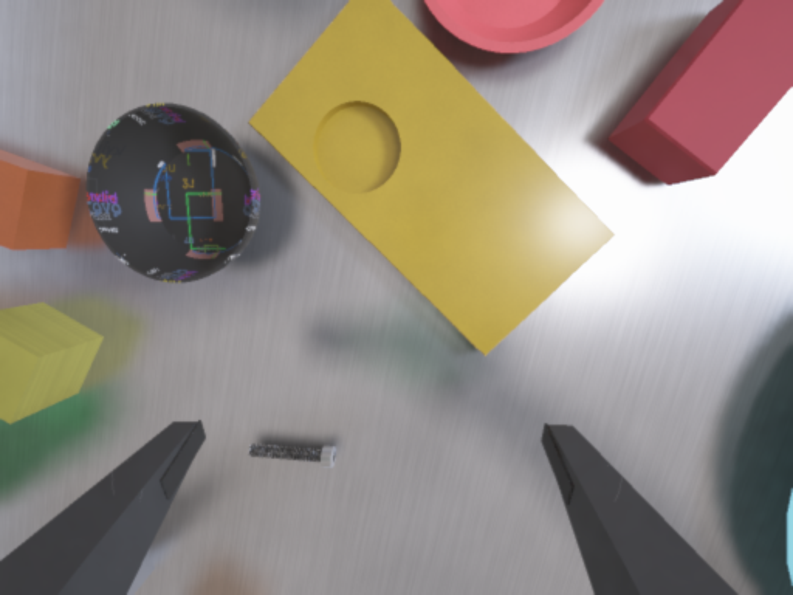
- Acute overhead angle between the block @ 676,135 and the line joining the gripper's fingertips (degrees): 53 deg
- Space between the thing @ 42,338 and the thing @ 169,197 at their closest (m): 0.050 m
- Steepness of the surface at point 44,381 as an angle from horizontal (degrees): 90 deg
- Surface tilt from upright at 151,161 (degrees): 27 deg
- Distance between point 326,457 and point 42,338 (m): 0.127 m
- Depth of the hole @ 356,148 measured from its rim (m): 0.006 m
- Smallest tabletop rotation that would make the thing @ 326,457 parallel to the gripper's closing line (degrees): 3 deg
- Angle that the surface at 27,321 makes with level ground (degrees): 90 deg
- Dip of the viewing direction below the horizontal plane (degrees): 81 deg
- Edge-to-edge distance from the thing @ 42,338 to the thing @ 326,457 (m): 0.084 m
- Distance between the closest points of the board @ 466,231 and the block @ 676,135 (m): 0.025 m
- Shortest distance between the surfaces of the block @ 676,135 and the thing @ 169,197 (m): 0.134 m
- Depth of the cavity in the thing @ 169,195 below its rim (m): 0.024 m
